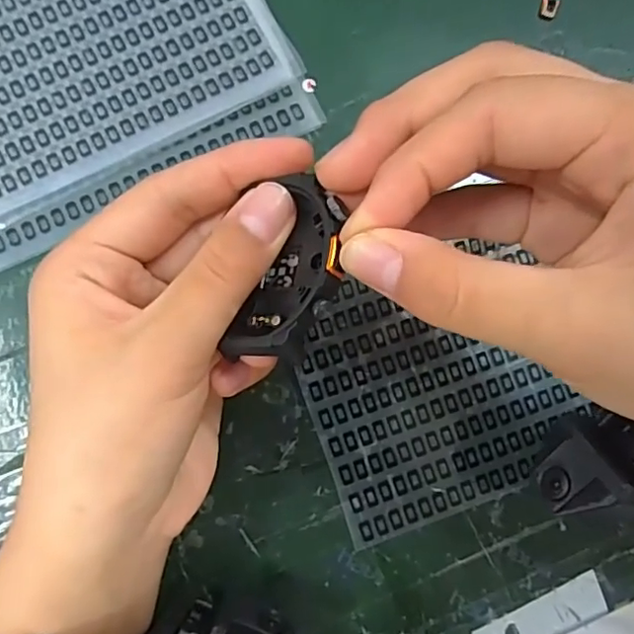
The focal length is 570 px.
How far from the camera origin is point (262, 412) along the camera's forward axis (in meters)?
0.237

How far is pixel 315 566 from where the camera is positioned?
0.229 meters

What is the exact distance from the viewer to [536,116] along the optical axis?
127mm

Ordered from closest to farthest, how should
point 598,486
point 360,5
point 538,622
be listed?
point 598,486 < point 538,622 < point 360,5

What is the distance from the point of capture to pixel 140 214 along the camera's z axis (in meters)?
0.172

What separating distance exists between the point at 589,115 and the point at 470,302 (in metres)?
0.047

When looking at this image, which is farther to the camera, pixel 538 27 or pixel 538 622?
pixel 538 27

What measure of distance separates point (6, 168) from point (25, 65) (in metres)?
0.046

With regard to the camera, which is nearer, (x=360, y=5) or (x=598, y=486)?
(x=598, y=486)

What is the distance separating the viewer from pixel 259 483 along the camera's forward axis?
23.2 cm

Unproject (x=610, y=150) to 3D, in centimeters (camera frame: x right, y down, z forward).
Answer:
(6.3, -3.5, 12.2)

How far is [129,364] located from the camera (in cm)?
15.0

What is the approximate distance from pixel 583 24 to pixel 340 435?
225 millimetres

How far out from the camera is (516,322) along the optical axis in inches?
5.03

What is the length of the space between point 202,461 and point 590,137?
0.484 ft

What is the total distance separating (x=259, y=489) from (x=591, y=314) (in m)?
0.155

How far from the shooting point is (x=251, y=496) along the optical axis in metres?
0.231

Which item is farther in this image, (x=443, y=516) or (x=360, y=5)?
(x=360, y=5)

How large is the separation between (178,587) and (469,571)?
118 millimetres

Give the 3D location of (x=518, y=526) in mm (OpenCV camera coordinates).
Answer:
(86, 89, 234)

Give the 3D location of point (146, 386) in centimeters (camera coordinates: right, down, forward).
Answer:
(-4.4, 1.9, 14.9)

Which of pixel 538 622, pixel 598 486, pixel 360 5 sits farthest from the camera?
pixel 360 5

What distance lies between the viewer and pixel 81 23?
0.254m
